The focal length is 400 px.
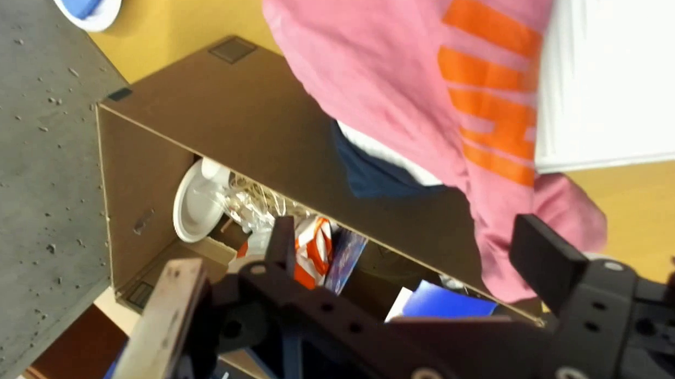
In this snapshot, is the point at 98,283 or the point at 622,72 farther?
the point at 98,283

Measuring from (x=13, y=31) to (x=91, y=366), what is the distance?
6.171 feet

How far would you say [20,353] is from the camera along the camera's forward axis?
48.0cm

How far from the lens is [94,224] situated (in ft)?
1.947

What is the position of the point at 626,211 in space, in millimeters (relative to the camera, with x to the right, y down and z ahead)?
(388, 29, 541)

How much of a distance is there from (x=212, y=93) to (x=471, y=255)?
1.089ft

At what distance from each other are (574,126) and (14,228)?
2.058 ft

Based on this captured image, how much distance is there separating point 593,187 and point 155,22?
0.684 m

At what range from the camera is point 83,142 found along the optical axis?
617mm

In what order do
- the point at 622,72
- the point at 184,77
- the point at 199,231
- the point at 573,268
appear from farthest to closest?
the point at 199,231 > the point at 184,77 > the point at 622,72 > the point at 573,268

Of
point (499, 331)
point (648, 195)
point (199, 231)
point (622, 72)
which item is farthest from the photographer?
point (199, 231)

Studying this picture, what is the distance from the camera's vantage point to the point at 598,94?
22.1cm

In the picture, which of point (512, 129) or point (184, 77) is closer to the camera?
point (512, 129)

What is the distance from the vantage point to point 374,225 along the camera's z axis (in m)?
0.375

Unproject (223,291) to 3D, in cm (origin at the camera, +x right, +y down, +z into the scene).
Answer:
(-3.3, 2.9, 11.5)

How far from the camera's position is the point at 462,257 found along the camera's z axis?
1.233 ft

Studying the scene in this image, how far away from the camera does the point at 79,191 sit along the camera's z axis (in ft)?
1.938

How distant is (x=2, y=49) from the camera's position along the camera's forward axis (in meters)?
0.572

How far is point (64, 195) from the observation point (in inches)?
22.50

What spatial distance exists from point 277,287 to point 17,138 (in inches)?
24.45

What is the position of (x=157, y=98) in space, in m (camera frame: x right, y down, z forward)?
(-0.189, -0.096, 0.418)

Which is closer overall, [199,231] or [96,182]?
[96,182]

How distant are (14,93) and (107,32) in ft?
0.590
